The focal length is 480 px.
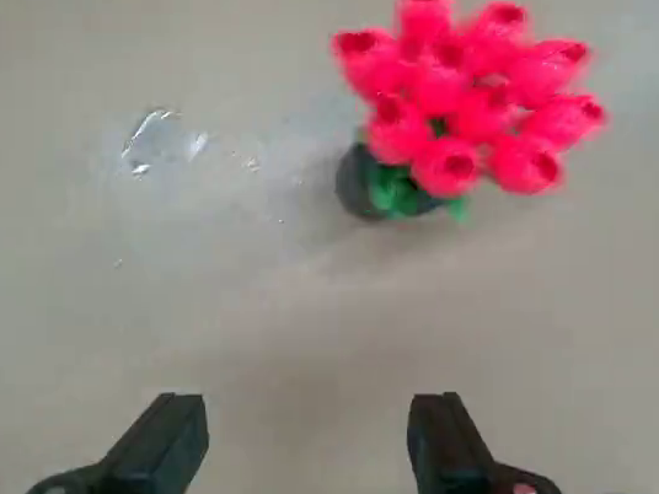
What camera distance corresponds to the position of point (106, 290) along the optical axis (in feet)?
1.808

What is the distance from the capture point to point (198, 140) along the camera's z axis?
1.824ft

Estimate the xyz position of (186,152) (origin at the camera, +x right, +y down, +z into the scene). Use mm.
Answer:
(-165, -109, 555)

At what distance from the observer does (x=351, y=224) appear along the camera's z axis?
1.891ft

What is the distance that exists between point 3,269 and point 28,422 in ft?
0.582

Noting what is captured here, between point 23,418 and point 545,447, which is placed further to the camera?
point 545,447

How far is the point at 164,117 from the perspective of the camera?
1.809ft

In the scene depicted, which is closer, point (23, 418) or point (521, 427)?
point (23, 418)

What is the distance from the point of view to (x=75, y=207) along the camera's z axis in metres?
0.545

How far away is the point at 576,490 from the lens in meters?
0.623

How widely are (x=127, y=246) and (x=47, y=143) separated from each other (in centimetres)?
14.4

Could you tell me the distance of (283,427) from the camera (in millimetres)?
578

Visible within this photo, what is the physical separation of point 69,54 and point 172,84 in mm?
116

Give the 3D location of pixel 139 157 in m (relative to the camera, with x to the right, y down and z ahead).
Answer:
(-0.217, -0.102, 0.550)

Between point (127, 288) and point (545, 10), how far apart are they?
0.614m

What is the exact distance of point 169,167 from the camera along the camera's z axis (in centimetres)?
55.3

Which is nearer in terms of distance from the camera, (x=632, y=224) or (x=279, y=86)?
(x=279, y=86)

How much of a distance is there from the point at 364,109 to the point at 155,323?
35.4 cm

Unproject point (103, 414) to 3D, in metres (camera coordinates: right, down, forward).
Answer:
(-0.263, 0.197, 0.556)

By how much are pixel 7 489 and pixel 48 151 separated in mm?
391

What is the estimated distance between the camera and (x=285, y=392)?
1.892ft
